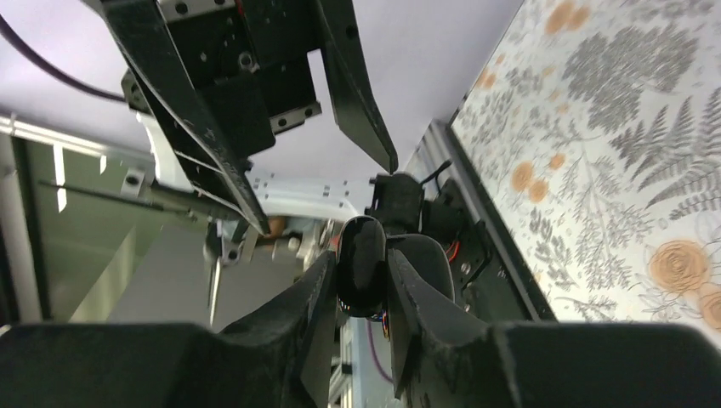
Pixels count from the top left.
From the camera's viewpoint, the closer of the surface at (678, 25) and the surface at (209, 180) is the surface at (209, 180).
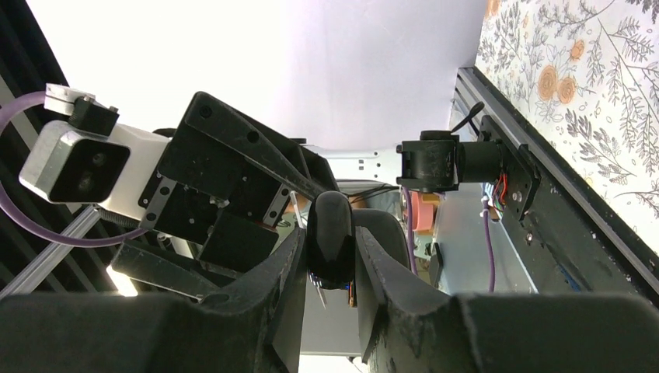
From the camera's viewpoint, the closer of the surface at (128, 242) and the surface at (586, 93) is the surface at (128, 242).
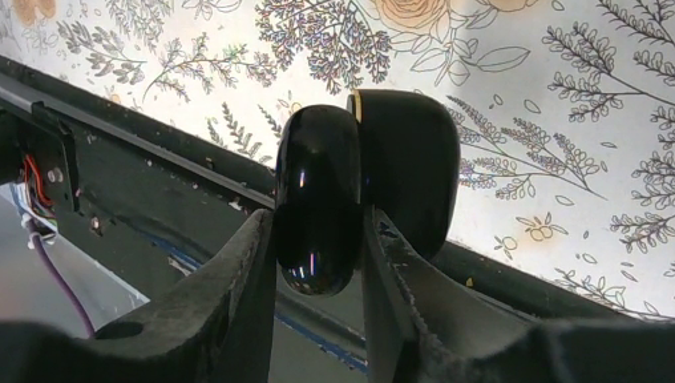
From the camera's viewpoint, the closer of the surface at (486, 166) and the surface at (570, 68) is the surface at (570, 68).
